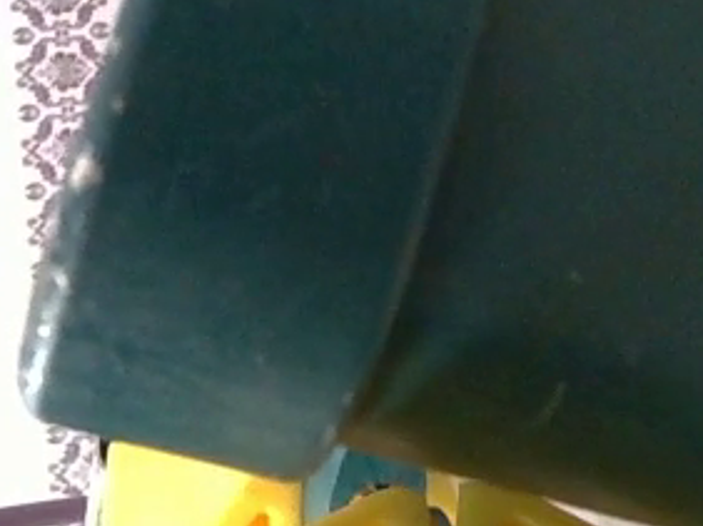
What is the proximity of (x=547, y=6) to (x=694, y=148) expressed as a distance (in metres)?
0.012

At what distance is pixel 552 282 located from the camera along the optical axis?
0.058 metres

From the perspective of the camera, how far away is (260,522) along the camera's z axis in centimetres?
11.8

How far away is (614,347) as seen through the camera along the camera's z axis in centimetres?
6.0

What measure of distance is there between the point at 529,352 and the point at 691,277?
11 mm

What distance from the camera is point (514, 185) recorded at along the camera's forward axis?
0.056 metres

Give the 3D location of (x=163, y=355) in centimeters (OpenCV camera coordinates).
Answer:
(-1.1, 0.5, 5.8)

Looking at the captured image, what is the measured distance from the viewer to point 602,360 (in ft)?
0.197

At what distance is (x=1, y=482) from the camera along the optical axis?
740 millimetres

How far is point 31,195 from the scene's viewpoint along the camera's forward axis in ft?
2.464

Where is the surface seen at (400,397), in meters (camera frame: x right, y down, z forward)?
(0.003, 0.008, 0.062)

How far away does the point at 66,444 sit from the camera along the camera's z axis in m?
0.747
